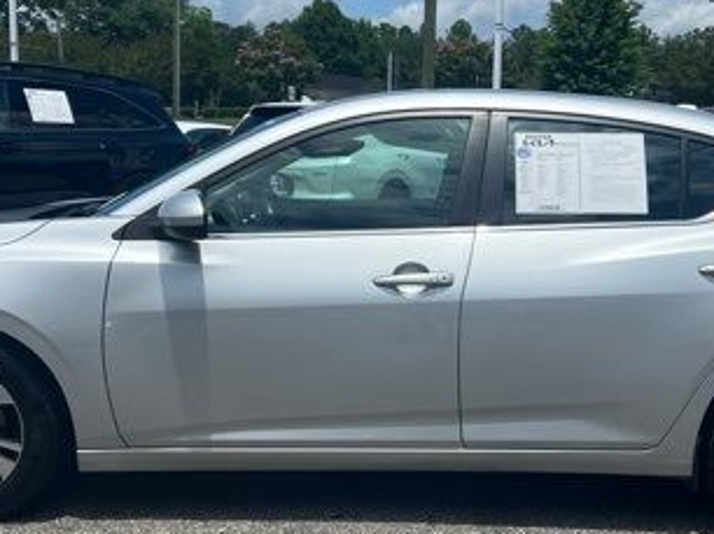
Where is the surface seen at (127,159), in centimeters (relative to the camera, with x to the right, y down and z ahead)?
(-192, -90, 1036)

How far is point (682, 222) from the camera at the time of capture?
4375 millimetres

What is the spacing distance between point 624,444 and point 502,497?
27.3 inches

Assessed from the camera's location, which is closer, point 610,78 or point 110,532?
point 110,532

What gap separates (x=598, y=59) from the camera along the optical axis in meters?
62.6

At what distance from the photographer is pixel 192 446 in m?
4.46

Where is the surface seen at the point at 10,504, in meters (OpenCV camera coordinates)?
(-1.28, 0.88, 4.53)

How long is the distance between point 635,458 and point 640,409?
0.64 feet

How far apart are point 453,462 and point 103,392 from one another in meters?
1.30

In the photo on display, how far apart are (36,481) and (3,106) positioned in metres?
5.98

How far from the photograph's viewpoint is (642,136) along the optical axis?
4522 mm

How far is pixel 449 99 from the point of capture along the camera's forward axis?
182 inches

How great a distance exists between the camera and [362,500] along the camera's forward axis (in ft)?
15.8

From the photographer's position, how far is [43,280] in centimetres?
445

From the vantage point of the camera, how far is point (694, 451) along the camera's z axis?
433 cm

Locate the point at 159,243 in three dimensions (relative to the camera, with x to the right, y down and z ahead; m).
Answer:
(-0.71, -0.08, 4.47)

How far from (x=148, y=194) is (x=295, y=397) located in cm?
94

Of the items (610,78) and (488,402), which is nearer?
(488,402)

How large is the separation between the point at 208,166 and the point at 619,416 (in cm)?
177

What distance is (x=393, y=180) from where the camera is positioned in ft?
14.8
